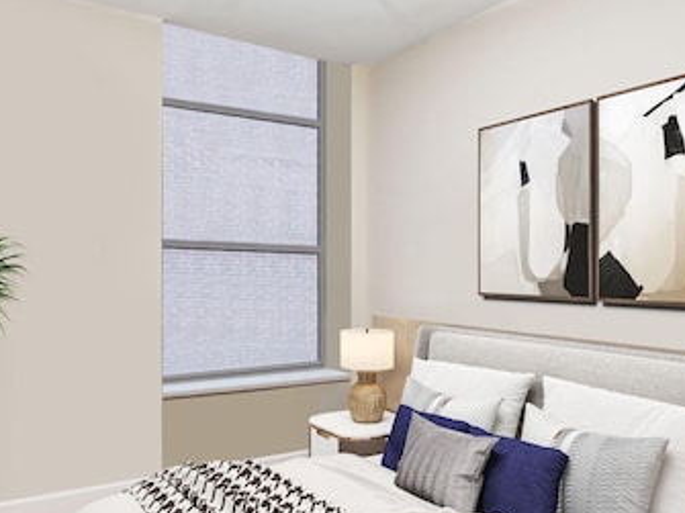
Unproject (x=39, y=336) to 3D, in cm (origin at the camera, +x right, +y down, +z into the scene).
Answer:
(-157, 42, 329)

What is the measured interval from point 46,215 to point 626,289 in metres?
2.86

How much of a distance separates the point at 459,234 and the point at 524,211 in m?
0.51

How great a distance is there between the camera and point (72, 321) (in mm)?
3375

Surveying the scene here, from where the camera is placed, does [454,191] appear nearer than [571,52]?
No

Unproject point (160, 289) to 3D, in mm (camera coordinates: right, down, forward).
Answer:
(-1048, 191, 3637)

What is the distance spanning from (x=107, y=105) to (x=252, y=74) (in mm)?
1109

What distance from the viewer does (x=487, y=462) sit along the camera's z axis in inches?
86.5

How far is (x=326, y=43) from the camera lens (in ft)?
12.8

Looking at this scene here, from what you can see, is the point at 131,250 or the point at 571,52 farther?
the point at 131,250

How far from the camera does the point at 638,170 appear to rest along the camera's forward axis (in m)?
2.55

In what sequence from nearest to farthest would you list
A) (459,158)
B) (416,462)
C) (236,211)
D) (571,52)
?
(416,462), (571,52), (459,158), (236,211)

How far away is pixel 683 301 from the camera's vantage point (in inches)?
93.7

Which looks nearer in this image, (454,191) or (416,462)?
(416,462)

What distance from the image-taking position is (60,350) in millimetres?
3340

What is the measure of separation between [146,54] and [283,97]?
3.47 feet

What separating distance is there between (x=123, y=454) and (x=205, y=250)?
1.32 metres

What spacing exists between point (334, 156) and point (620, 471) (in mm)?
2993

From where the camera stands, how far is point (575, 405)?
2353 millimetres

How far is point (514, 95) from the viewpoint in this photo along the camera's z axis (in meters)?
3.17

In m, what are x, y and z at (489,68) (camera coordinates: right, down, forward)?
(0.78, -1.00, 3.32)

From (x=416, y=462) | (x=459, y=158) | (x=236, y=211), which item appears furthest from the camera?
(x=236, y=211)

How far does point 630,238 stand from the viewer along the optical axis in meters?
2.58
